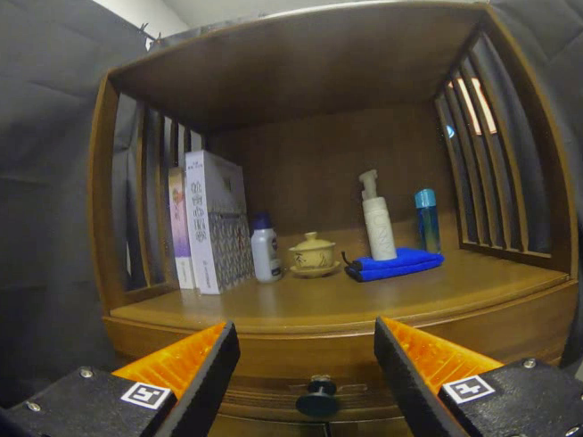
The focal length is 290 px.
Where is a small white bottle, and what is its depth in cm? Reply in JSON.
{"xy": [265, 250], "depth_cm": 46.6}
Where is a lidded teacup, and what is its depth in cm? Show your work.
Pixel: (313, 254)
Opposite edges: (290, 259), (334, 251)
Apparent size = √((334 - 290)² + (259 - 251)²) = 45 px
Real size ≈ 7.4 cm
Distance = focal length × real size / apparent size = 290 × 7.4 / 45 = 47.7 cm
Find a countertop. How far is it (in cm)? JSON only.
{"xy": [347, 294], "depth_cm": 34.3}
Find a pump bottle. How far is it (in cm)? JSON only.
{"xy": [378, 218], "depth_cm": 49.5}
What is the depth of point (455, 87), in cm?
42.8
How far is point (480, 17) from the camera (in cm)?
25.7
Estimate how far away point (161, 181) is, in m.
0.452
